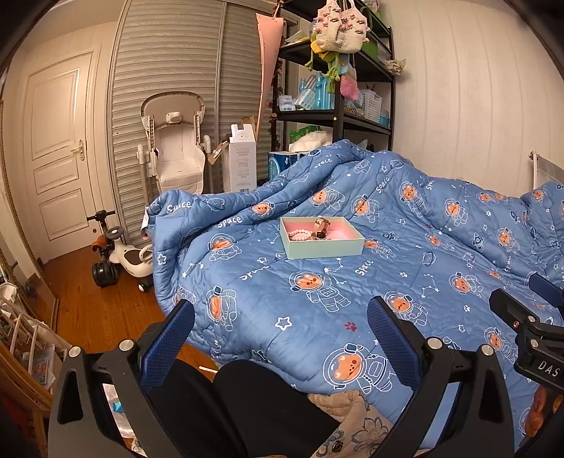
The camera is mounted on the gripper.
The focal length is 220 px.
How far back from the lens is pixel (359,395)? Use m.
Pixel (359,395) sits about 0.201 meters away.
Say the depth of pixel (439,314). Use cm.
Maybe 33.9 centimeters.
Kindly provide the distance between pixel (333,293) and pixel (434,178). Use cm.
Approximately 70.1 centimeters.
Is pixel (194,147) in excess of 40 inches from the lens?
Yes.
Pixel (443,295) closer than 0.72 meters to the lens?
Yes.
